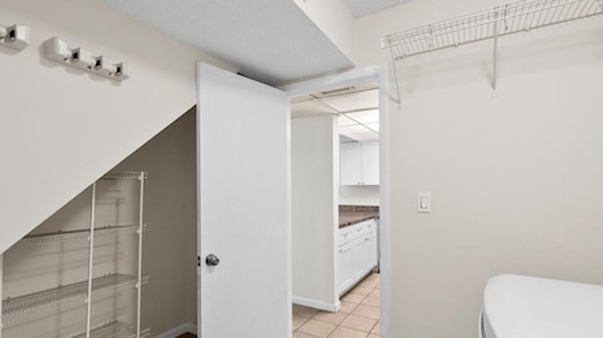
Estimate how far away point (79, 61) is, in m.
1.15
